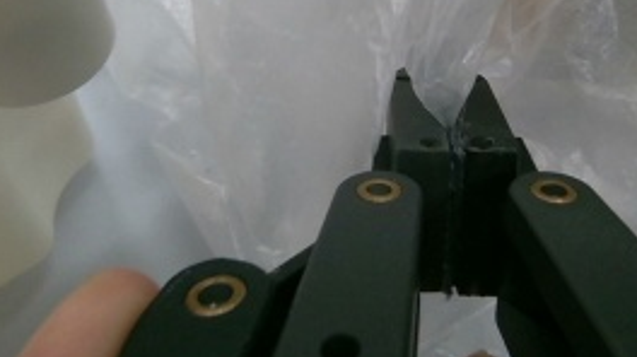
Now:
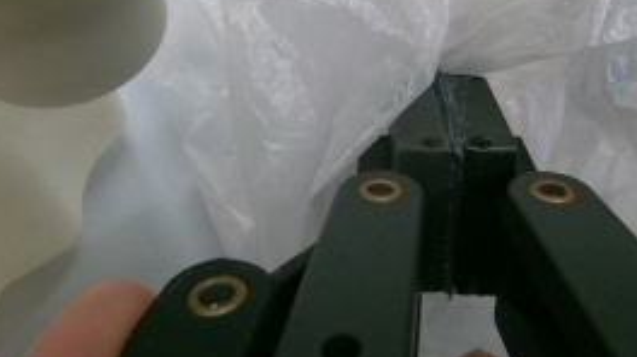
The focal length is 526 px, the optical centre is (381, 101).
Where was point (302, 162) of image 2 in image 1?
[255, 174]
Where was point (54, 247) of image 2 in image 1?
[28, 260]
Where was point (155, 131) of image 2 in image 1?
[122, 155]
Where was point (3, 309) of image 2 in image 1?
out of view
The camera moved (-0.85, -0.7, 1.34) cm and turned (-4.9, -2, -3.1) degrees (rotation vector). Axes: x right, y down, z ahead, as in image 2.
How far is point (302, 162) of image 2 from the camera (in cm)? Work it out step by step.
Match in image 1: (255, 174)
Lens distortion: small
With the camera's turn undone = (255, 174) rotated by (4.9, 2, 3.1) degrees = (273, 122)
Parallax in y = 122 - 162 = -40 px
Pixels from centre = 122 - 101 = 21 px
Depth = (focal length * move down - pixels from centre * move ahead) / parallax = (526 * (-0.7) - 21 * 1.34) / (-40) = (-368.2 - 28.14) / (-40) = -396.34 / (-40) = 9.9 cm
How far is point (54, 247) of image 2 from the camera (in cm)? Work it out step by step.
Match in image 1: (28, 260)
Lens distortion: small
With the camera's turn undone = (28, 260) rotated by (4.9, 2, 3.1) degrees = (54, 191)
Parallax in y = 191 - 247 = -56 px
Pixels from centre = 191 - 101 = 90 px
Depth = (focal length * move down - pixels from centre * move ahead) / parallax = (526 * (-0.7) - 90 * 1.34) / (-56) = (-368.2 - 120.6) / (-56) = -488.8 / (-56) = 8.7 cm
